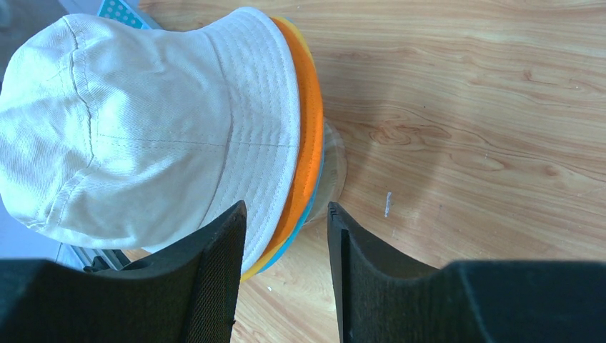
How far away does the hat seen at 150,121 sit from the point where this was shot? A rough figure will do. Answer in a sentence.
The camera's distance to the hat seen at 150,121 comes out to 17 centimeters.
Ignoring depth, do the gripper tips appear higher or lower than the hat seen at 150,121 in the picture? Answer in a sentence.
In the picture, the gripper tips appear lower than the hat seen at 150,121.
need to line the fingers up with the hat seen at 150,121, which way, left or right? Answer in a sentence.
In this image, the hat seen at 150,121 sits on the gripper's left.
